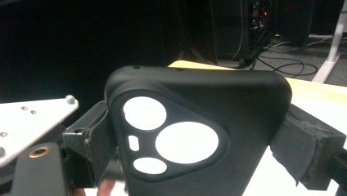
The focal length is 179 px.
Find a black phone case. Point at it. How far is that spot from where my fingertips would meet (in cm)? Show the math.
Where the fingertips would meet: pixel (187, 108), depth ≈ 11.2 cm
Black phone case: pixel (196, 135), depth ≈ 8.0 cm
Forward = object depth - fingertip depth = 8.0 - 11.2 = -3.2 cm
Right of the fingertips ≈ 0.2 cm
Down from the fingertips ≈ 1.0 cm
Straight-line distance = √(forward² + right² + down²) = √((-3.2)² + 0.2² + 1.0²) = 3.4 cm
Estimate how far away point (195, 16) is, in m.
1.45
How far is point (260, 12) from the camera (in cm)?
173.4
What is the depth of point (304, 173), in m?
0.07
